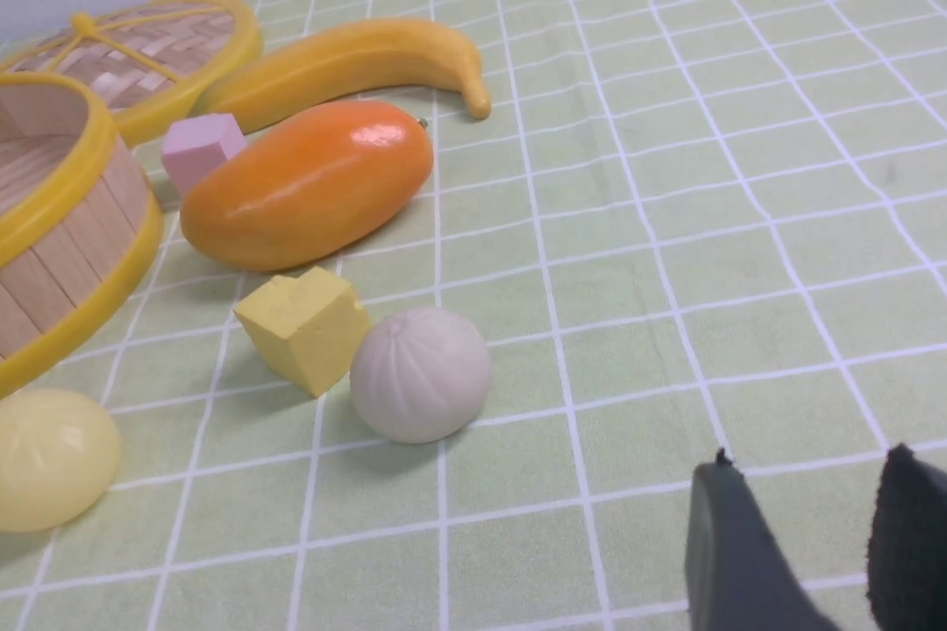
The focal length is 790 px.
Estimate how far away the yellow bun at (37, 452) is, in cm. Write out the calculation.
True span: about 5.1 cm
Edges: (37, 389), (37, 530)
Span in pixels = 530 - 389 = 141 px
Distance = focal length * true span / span in pixels = 790 * 5.1 / 141 = 28.6 cm
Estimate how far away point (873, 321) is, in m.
0.29
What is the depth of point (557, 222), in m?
0.37
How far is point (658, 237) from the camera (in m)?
0.35
